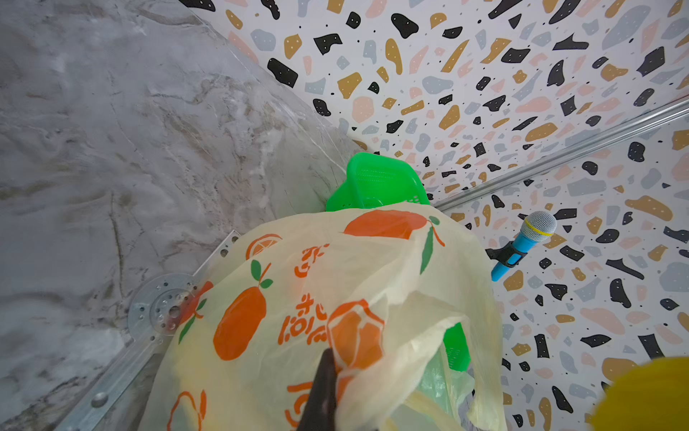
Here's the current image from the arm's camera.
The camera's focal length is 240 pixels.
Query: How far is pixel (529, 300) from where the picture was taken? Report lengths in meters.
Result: 0.664 m
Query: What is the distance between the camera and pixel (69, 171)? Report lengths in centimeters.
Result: 20.5 cm
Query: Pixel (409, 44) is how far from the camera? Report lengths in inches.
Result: 16.6 in
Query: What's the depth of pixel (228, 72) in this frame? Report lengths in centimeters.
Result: 36.2 cm
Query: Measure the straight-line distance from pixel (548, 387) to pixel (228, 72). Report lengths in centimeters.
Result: 93.4 cm
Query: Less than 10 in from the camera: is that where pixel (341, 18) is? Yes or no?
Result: no
